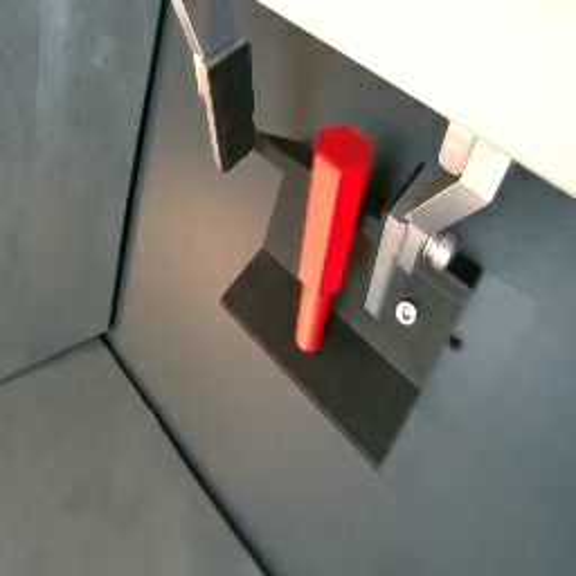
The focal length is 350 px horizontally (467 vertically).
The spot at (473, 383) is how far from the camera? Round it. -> 18 cm
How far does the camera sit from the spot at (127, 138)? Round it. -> 30 cm
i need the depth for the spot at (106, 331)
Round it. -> 38 cm
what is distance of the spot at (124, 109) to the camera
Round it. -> 29 cm
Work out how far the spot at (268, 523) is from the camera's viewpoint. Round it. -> 28 cm
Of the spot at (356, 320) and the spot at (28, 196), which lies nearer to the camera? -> The spot at (356, 320)
